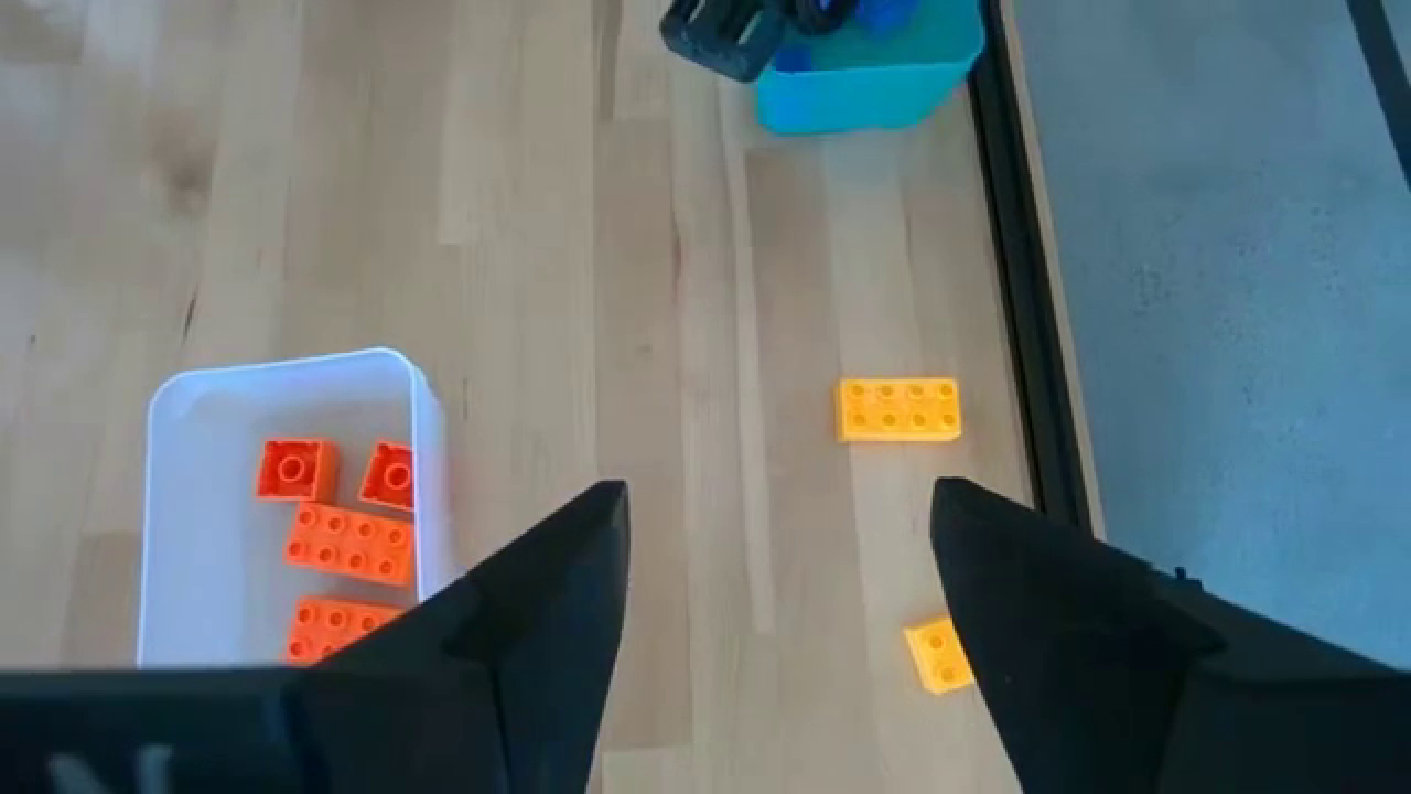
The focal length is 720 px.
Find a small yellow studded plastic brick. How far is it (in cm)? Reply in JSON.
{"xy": [942, 669], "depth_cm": 36.1}
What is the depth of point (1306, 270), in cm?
128.9
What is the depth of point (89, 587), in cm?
38.1
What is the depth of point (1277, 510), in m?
1.19
